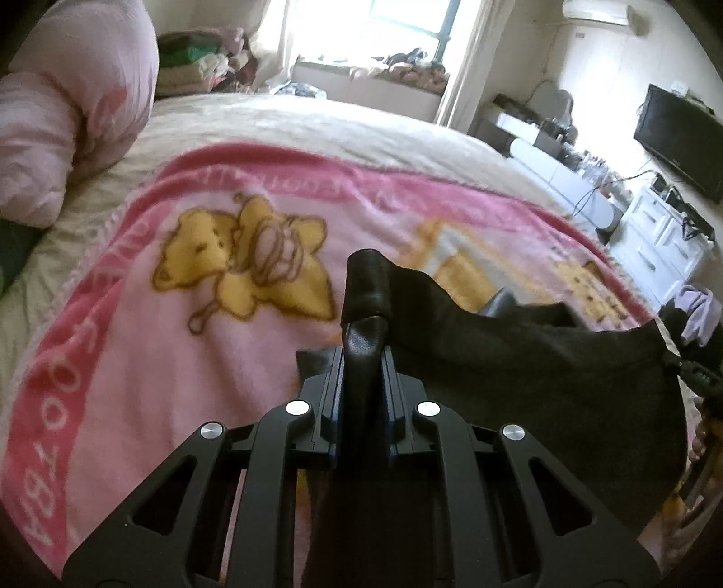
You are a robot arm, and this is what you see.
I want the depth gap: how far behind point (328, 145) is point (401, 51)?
155.5 cm
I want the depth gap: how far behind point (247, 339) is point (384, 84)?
209.5 cm
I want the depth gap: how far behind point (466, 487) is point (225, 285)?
18.3 cm
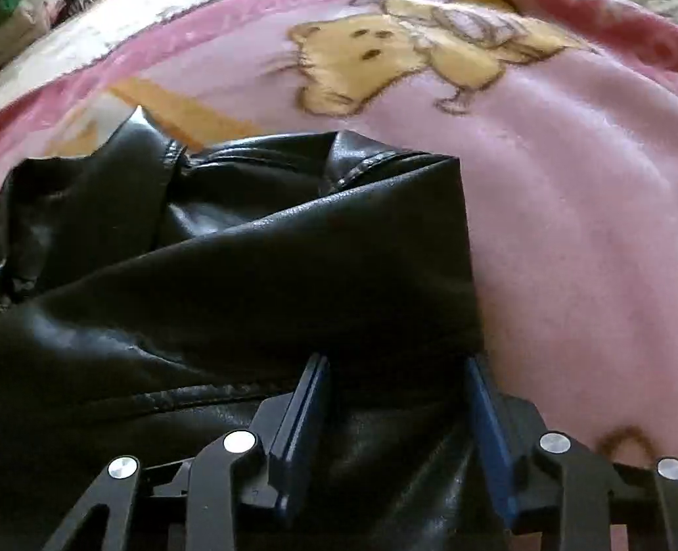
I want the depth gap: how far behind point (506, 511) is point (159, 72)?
26.7 cm
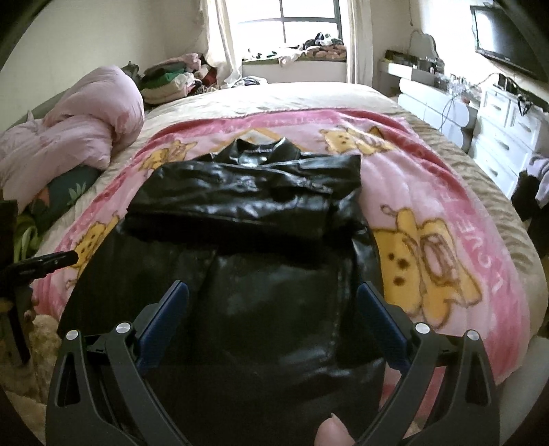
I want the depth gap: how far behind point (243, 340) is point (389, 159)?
23.0 cm
